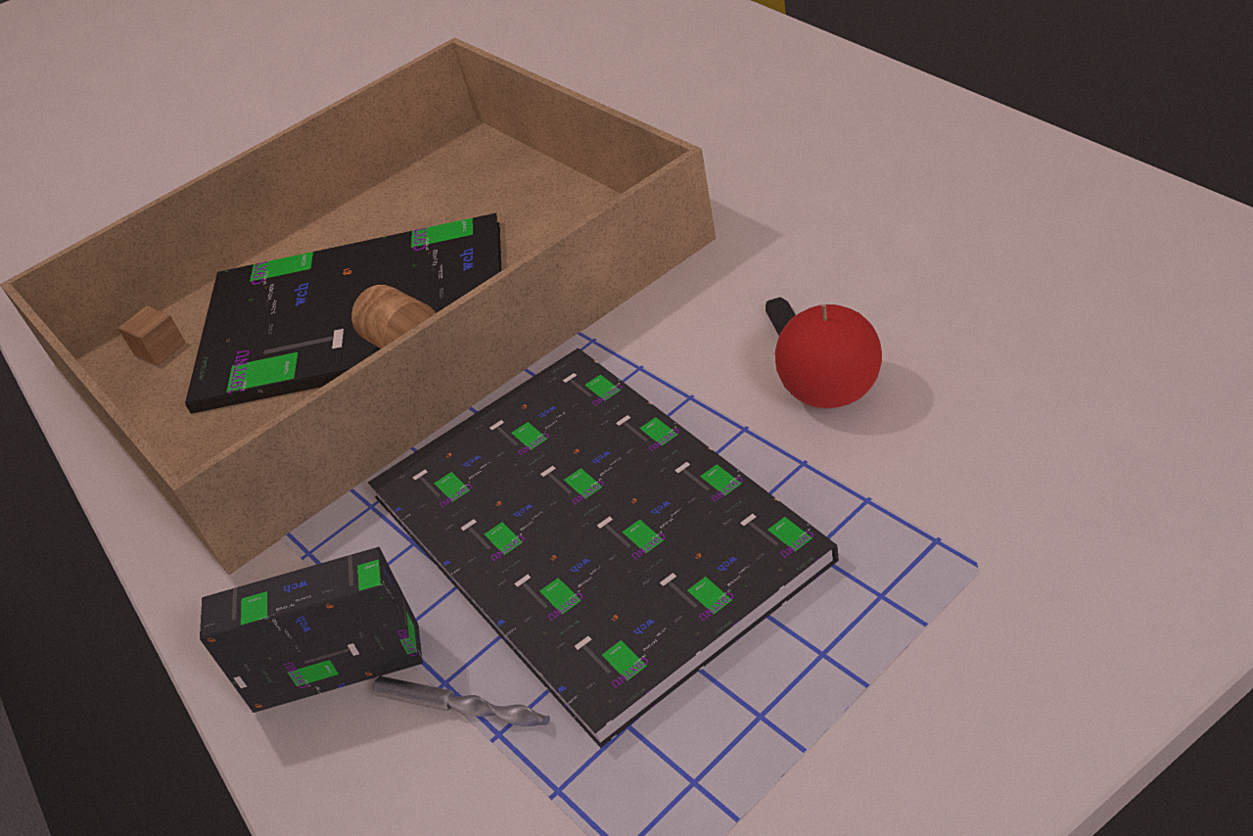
Q1. From the camera's point of view, which is nearer: the block seen at <152, 335> or the surface at <6, 379>? Reply in plain English.
A1. The nearer one is the block seen at <152, 335>.

Q2. Which object has the greater depth, the surface at <162, 685> or the box seen at <311, 629>? Reply in plain English.
A2. The surface at <162, 685> is further.

Q3. the depth at the cylinder seen at <387, 314> (cm)? Reply in plain English.
A3. Looks like 77.0 centimetres.

Q4. which one is more distant the surface at <215, 158> or the book seen at <600, 538>
Reply in plain English.
A4. The surface at <215, 158> is further away.

